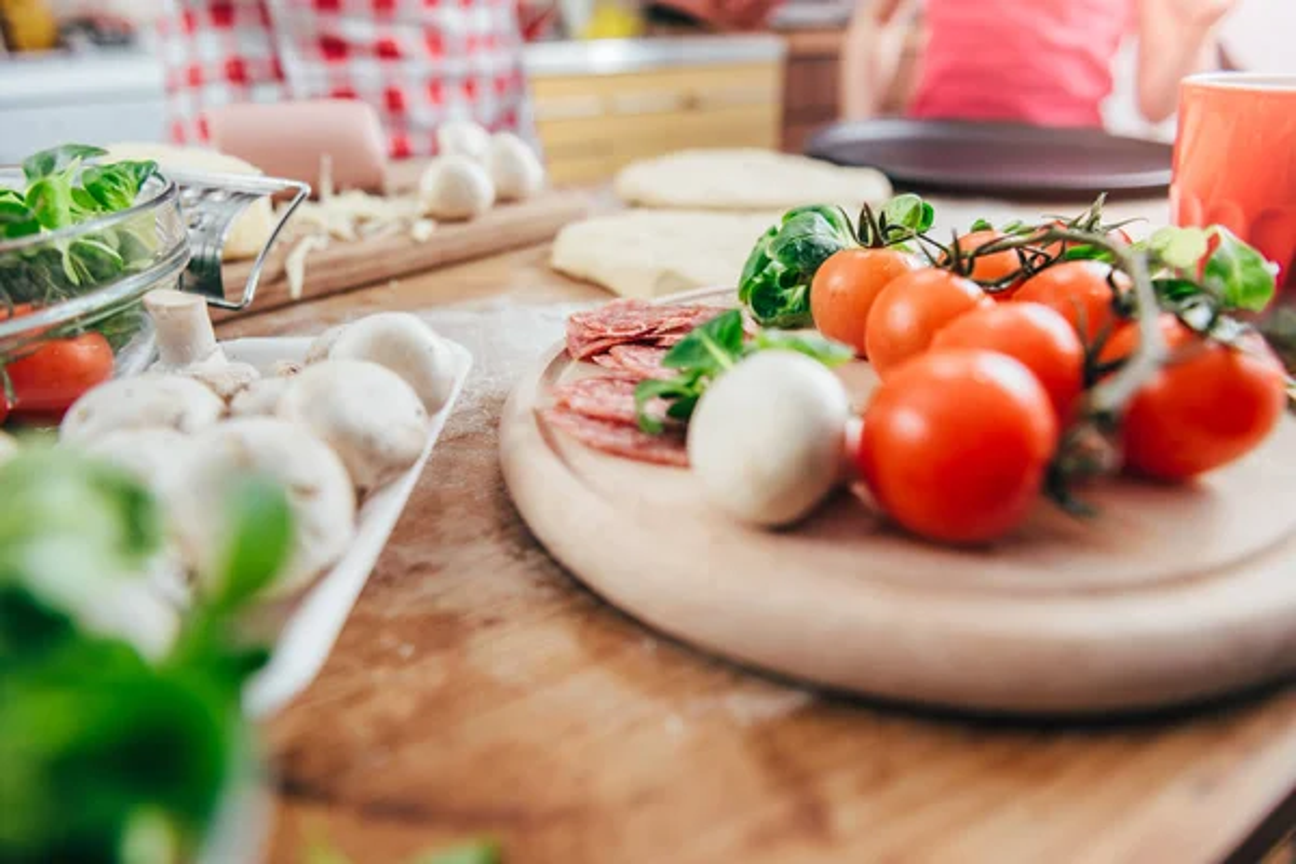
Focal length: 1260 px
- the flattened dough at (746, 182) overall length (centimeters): 21
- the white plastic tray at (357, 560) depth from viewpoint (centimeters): 39
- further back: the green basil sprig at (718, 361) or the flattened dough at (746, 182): flattened dough
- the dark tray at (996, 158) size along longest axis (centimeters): 28
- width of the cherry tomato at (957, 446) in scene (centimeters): 6
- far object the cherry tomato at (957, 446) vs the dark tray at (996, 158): dark tray
